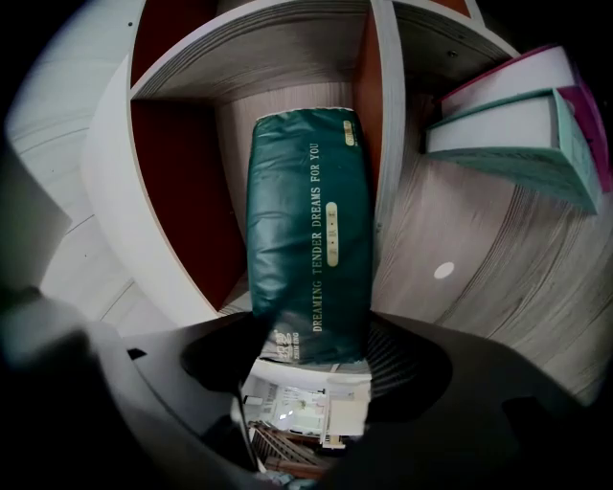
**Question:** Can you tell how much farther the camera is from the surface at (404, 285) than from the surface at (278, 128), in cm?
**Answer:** 21.6 cm.

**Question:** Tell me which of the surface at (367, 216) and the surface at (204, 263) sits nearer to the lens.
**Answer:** The surface at (367, 216).

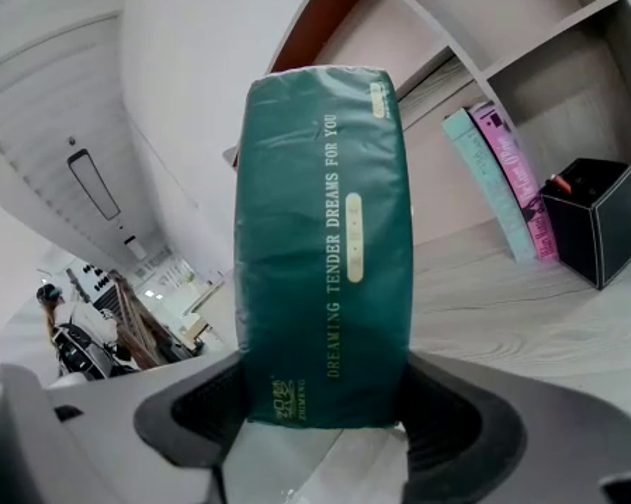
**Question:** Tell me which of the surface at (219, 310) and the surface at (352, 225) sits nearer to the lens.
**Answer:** The surface at (352, 225).

